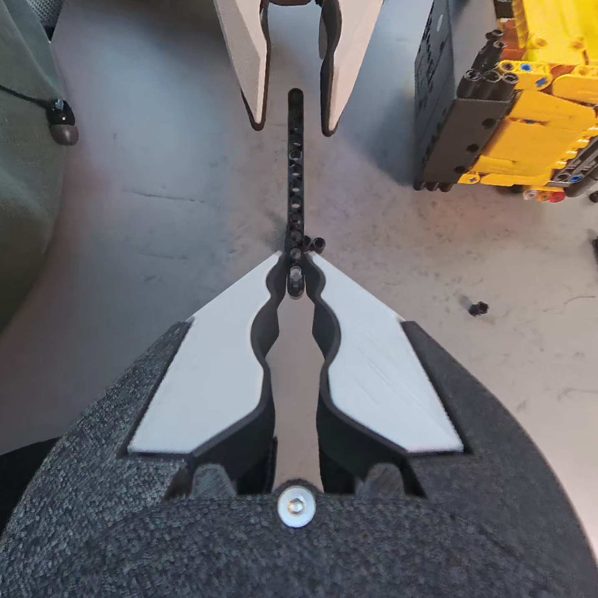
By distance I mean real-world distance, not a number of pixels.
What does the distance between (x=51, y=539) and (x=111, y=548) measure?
0.041 feet

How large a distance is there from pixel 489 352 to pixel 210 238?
173 mm

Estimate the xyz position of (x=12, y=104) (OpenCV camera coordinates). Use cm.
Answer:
(-13.9, -9.5, 16.1)

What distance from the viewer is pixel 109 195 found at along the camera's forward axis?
196mm

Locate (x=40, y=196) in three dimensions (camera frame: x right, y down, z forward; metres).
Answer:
(-0.133, -0.054, 0.173)

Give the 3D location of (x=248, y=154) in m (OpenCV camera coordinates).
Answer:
(-0.032, -0.094, 0.213)

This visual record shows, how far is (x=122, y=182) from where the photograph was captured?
0.653 feet

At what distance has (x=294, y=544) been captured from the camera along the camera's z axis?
4.9 centimetres

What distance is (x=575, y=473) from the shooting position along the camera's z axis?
0.585ft

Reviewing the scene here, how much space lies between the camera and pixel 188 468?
0.06m

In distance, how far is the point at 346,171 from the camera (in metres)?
0.22

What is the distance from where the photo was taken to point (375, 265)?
20.1 cm

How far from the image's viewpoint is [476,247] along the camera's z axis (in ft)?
0.69

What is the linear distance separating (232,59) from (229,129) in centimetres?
8.4

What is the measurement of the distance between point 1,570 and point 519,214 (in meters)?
0.27

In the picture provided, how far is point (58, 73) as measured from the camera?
21.3 cm

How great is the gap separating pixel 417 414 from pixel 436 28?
0.22 m
